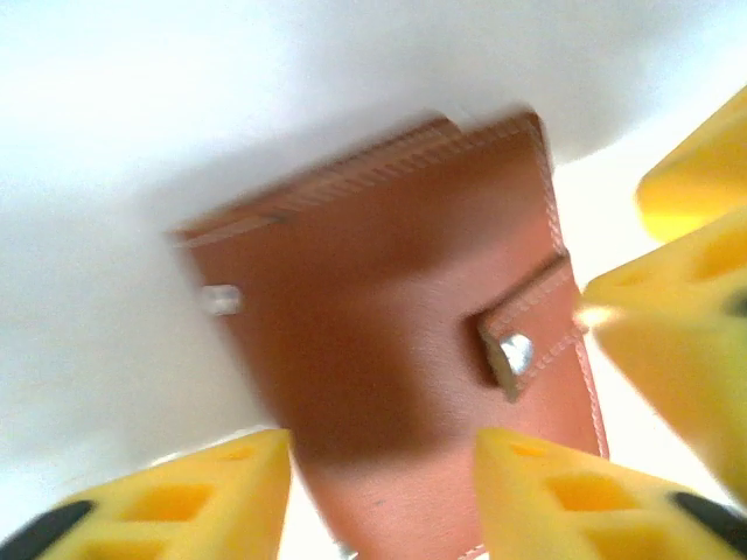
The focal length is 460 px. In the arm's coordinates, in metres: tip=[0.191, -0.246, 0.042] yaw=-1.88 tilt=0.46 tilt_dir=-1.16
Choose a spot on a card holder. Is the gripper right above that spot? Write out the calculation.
Card holder: pixel (398, 337)
Going straight down, the gripper lands at: (352, 410)
Error right in the picture ≈ 0.011 m
Error up in the picture ≈ 0.017 m
Picture right, in the arm's axes = (cos(yaw), sin(yaw)) = (cos(-1.88), sin(-1.88)) = (-0.304, -0.953)
Picture up, in the arm's axes = (-sin(yaw), cos(yaw)) = (0.953, -0.304)
Move = error right × picture right + error up × picture up = 0.011 × (-0.304, -0.953) + 0.017 × (0.953, -0.304) = (0.013, -0.016) m
Goal = tip + move = (0.191, -0.246) + (0.013, -0.016) = (0.204, -0.262) m
Distance to move = √(0.013² + (-0.016)²) = 0.021 m
Lined up (within 0.02 m)? 0.021 ≥ 0.02, so no
